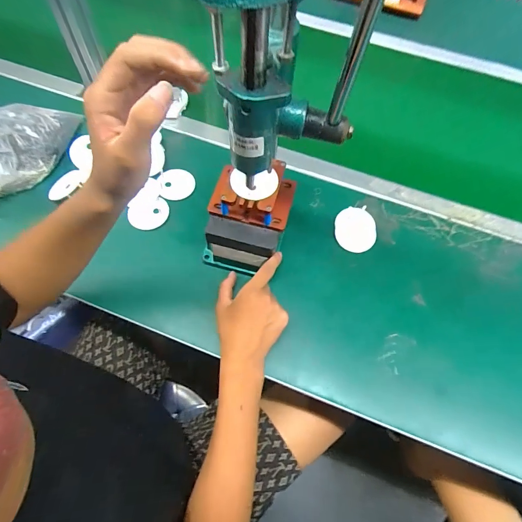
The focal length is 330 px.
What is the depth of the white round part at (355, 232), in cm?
54.2
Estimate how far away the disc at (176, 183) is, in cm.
57.2
